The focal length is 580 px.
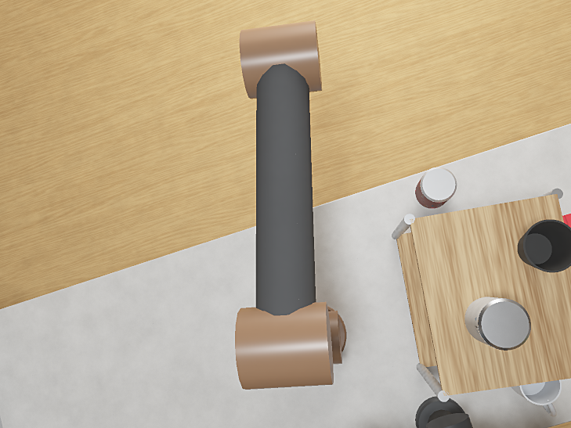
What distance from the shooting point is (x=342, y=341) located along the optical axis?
1.254 metres

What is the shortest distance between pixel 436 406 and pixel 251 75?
0.794 m

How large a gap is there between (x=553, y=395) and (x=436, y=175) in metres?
0.495

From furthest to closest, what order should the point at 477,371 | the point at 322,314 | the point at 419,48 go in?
the point at 419,48
the point at 477,371
the point at 322,314

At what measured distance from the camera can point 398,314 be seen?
128.1cm

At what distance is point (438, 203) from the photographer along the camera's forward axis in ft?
3.956

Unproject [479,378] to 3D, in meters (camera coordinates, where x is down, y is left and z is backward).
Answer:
(0.264, -0.312, -0.932)

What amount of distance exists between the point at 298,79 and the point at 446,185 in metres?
0.475

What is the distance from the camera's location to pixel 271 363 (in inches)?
28.10

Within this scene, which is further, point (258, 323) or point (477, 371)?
point (477, 371)

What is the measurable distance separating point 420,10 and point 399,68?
0.220 meters

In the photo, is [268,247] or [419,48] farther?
[419,48]

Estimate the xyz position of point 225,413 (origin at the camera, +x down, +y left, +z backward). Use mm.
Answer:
(449, 136, -1299)

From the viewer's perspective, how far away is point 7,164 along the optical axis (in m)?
2.135

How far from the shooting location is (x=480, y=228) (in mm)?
960

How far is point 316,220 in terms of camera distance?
1328 millimetres

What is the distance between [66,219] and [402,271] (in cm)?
132.6

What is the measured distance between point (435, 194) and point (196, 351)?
63.7cm

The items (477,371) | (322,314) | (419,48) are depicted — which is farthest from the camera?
(419,48)

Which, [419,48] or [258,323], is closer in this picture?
[258,323]

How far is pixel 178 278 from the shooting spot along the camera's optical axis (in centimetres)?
134.9

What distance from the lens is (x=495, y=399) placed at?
123.7 centimetres

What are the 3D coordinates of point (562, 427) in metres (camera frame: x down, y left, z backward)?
(0.667, -0.865, -1.809)
